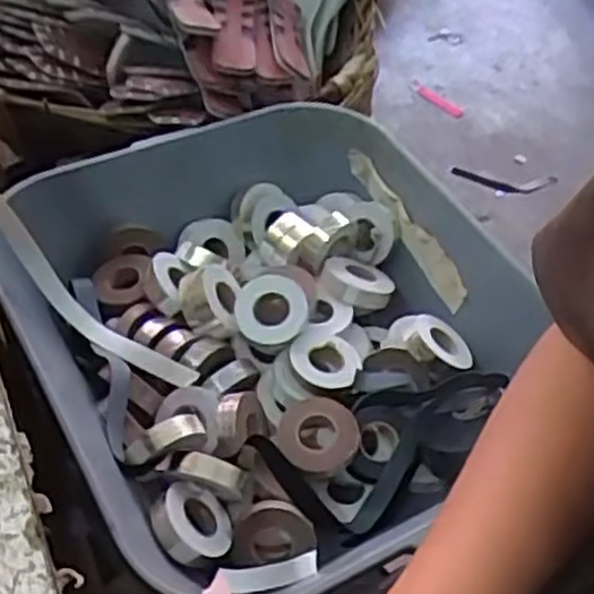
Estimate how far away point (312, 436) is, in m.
0.812
